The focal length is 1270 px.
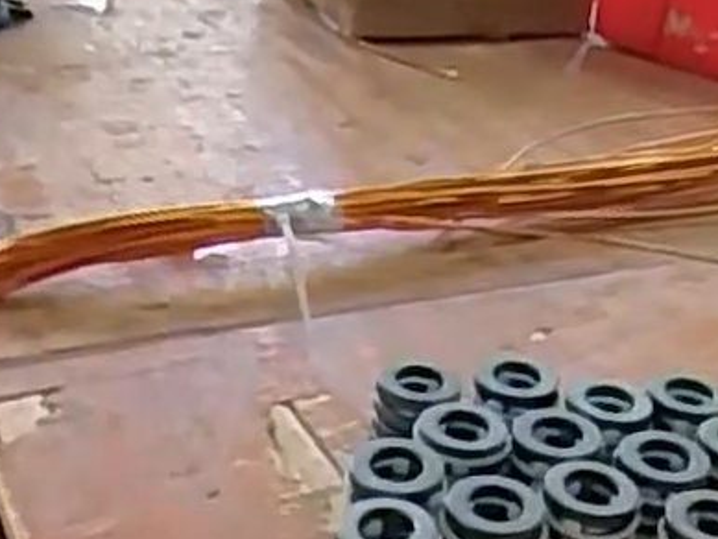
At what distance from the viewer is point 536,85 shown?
1362 mm

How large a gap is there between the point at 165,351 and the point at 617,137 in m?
0.546

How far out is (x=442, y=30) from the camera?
4.929 feet

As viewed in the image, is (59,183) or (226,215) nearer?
(226,215)

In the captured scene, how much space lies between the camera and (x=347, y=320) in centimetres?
85.5

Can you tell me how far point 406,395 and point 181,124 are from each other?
1.879 feet

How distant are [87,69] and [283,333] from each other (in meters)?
0.580

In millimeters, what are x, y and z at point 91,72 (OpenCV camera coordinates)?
(-269, -197, 1297)

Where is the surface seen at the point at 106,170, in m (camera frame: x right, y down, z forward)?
(-0.210, -0.081, 1.067)

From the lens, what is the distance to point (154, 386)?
0.763 m

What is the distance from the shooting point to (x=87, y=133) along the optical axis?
3.763ft

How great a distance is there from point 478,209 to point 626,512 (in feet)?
1.344

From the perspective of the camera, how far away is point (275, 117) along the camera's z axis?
1.248 meters

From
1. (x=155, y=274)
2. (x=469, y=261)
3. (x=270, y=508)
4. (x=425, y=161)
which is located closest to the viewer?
(x=270, y=508)

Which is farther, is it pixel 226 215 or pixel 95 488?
pixel 226 215

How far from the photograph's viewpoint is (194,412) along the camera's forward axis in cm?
74.4

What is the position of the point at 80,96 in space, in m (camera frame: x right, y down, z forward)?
(-0.267, -0.165, 1.235)

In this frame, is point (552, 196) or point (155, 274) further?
point (552, 196)

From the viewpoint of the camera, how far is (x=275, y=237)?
0.915 m

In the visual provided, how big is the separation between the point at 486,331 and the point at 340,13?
2.505 ft

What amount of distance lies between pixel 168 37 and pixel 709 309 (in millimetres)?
782

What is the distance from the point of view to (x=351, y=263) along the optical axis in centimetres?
94.9

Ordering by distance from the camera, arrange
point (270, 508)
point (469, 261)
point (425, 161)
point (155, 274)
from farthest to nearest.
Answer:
point (425, 161) → point (469, 261) → point (155, 274) → point (270, 508)
